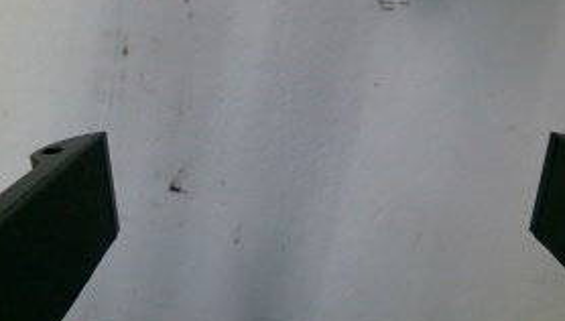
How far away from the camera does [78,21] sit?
227 mm

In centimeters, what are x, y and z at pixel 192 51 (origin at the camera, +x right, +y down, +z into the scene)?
(-4.7, -5.7, 22.7)

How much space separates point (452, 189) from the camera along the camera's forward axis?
0.752 feet

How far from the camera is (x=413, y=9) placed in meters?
0.22

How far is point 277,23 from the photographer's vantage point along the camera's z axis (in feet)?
0.74

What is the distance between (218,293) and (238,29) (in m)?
0.14

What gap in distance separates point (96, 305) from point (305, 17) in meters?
0.19

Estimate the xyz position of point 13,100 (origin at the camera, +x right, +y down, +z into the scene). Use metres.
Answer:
(-0.143, -0.032, 0.232)

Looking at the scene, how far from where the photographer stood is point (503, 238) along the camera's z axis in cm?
23.1

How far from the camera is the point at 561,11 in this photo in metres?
0.22

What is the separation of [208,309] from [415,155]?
0.14 m

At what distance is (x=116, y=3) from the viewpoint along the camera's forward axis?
0.742 feet

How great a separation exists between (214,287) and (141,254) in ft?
0.14

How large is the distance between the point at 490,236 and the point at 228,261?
0.452 ft

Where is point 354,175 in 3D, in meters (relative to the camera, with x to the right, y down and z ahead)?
(0.037, 0.008, 0.230)

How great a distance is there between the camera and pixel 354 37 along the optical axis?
224 millimetres

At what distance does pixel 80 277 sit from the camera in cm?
8.7

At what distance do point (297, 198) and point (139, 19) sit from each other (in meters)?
0.12
